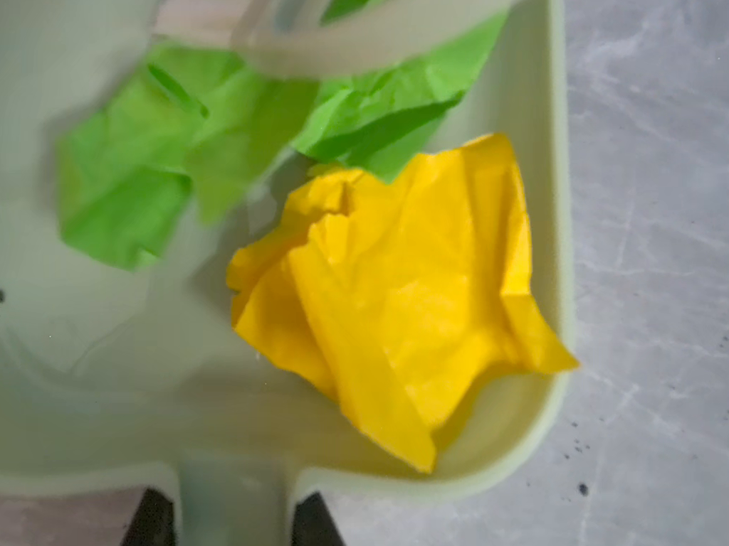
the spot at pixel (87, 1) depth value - 8.7 cm
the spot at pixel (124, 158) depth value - 8.5 cm
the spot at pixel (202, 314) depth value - 10.0 cm
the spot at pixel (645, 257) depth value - 13.4 cm
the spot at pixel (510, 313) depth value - 9.8 cm
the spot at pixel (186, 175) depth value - 8.9 cm
